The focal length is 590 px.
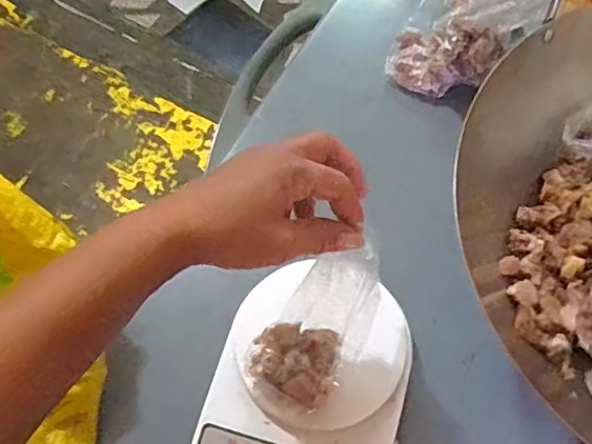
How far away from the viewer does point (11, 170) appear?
1.554 m

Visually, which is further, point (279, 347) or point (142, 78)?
point (142, 78)

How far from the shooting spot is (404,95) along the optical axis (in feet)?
2.056

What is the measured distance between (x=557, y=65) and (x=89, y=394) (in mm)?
487

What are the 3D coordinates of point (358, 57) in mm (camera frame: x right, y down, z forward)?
(67, -176, 643)

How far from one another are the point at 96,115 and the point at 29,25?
0.408 meters

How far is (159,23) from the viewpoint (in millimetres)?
1866

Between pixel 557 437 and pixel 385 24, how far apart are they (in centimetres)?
45.4

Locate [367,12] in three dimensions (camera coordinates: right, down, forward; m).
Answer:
(0.081, -0.236, 0.677)

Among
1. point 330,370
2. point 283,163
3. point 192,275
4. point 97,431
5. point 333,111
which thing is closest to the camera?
point 283,163

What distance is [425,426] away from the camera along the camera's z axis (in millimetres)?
463

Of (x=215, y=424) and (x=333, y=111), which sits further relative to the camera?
(x=333, y=111)

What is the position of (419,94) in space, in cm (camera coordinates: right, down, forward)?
(12.9, -13.3, 62.2)

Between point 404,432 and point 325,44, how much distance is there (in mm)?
411

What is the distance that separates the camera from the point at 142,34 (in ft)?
5.829

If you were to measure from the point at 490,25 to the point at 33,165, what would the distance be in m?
1.300

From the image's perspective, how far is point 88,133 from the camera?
1621mm

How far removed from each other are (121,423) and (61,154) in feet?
4.124

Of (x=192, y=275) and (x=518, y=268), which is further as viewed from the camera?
(x=192, y=275)

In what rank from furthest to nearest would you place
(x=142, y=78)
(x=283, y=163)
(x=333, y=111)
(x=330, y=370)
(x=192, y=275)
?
(x=142, y=78), (x=333, y=111), (x=192, y=275), (x=330, y=370), (x=283, y=163)

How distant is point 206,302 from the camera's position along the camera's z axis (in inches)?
21.11

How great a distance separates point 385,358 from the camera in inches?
18.01

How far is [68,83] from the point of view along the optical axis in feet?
5.579
